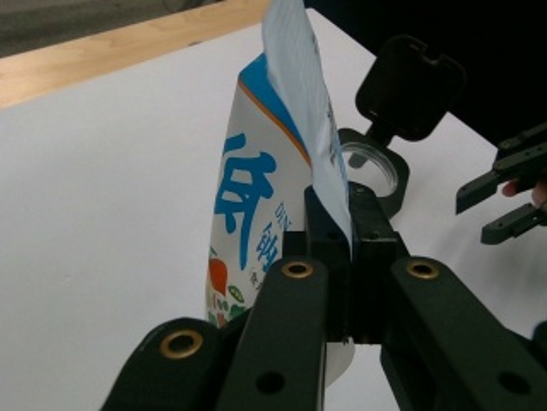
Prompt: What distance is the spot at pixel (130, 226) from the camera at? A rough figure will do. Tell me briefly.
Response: The depth is 30 centimetres.

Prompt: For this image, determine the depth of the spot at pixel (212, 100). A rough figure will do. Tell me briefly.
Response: It's about 41 centimetres away.

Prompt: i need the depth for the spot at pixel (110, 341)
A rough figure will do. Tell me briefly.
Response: I'd say 25 centimetres.

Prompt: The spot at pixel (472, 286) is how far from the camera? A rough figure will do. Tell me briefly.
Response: Roughly 37 centimetres.

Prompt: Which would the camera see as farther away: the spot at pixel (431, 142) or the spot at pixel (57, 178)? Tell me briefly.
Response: The spot at pixel (431, 142) is further away.

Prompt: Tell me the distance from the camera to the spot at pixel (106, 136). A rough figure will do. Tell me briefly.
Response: I'd estimate 35 centimetres.

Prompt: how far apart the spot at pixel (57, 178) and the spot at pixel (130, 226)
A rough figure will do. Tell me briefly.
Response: Looks like 7 centimetres.

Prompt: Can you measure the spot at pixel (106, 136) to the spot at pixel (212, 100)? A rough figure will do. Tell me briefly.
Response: It comes to 12 centimetres.

